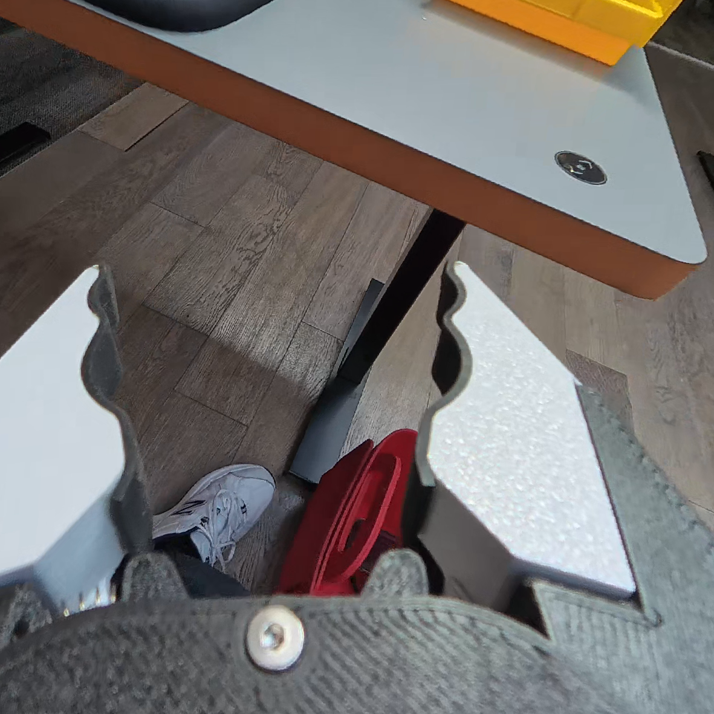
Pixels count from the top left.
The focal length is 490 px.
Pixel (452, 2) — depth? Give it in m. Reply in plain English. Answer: Relative to the camera, pixel (452, 2) sits at a depth of 0.463 m.
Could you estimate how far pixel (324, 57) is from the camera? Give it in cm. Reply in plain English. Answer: Along the camera's viewing axis, pixel (324, 57) is 31.5 cm out.
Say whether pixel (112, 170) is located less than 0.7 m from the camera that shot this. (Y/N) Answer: N
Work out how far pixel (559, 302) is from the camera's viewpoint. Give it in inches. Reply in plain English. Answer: Pixel (559, 302) lies at roughly 59.4 in from the camera.
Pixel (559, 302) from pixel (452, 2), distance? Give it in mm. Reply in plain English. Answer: Taking depth into account, pixel (559, 302) and pixel (452, 2) are 1163 mm apart.
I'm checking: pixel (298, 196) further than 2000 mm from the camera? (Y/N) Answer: N
